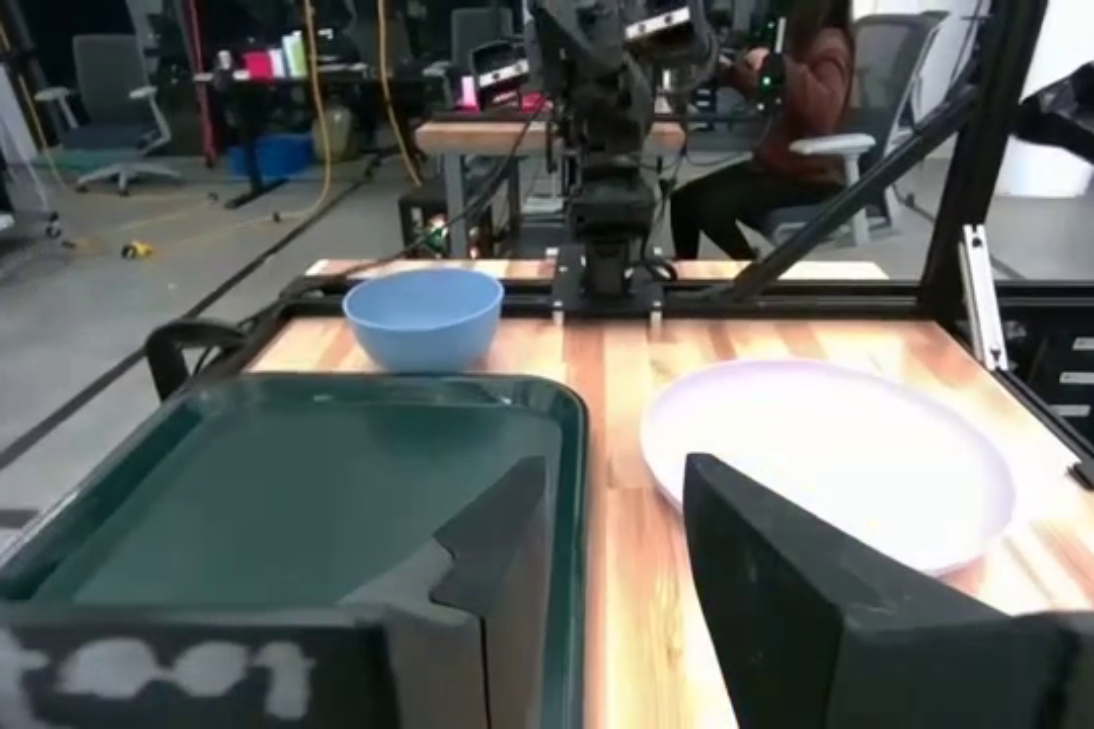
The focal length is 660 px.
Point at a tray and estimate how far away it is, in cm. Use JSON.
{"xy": [284, 468], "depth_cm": 50.2}
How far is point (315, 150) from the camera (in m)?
4.774
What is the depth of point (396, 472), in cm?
49.5
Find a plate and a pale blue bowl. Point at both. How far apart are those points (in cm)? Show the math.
Plate: pixel (862, 448), depth ≈ 51.7 cm
Pale blue bowl: pixel (410, 335), depth ≈ 56.5 cm
Offset in the image plane ≈ 37.9 cm
Depth offset = 56.5 - 51.7 = 4.8 cm
Straight-line distance = sqrt(offset in the image plane^2 + depth offset^2) = sqrt(37.9^2 + 4.8^2) = 38.2 cm
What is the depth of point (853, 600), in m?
0.061
